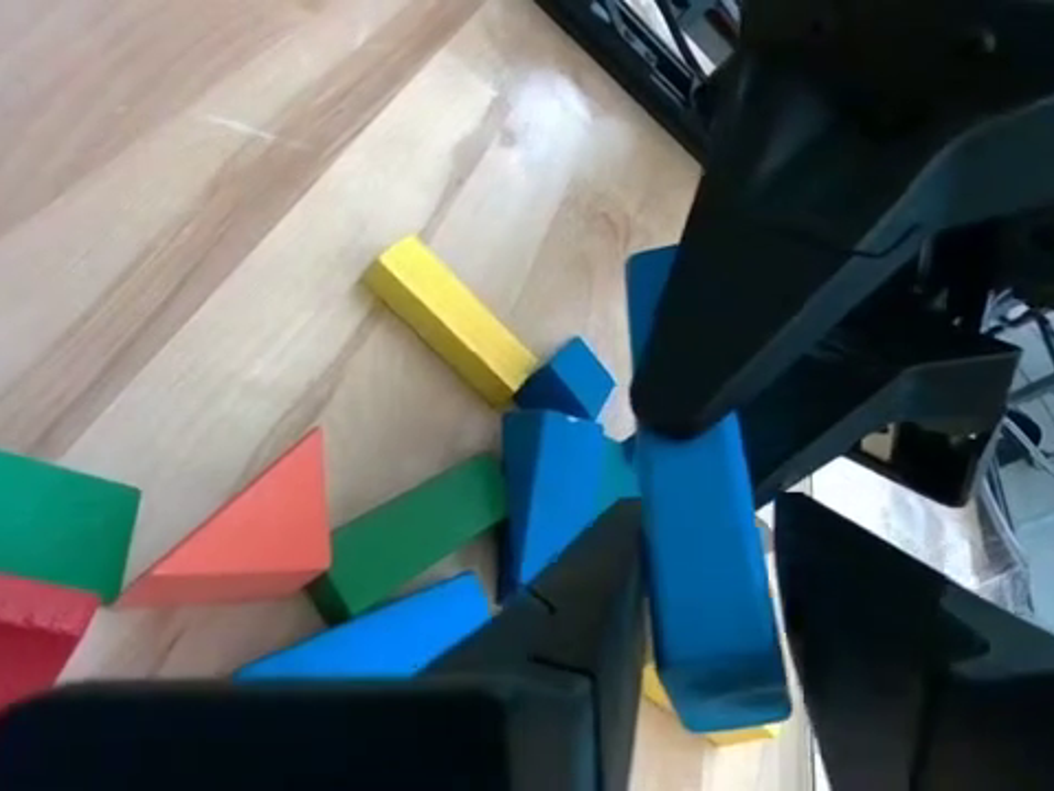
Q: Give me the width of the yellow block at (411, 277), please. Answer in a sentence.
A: The physical width of the yellow block at (411, 277) comes out to 2.6cm.
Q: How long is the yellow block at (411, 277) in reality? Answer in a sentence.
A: In real life, the yellow block at (411, 277) is about 7.1cm long.
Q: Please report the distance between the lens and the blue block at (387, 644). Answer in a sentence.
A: The blue block at (387, 644) lies at roughly 20.7cm from the camera.
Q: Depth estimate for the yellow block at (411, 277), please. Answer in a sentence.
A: The depth of the yellow block at (411, 277) is 27.0cm.
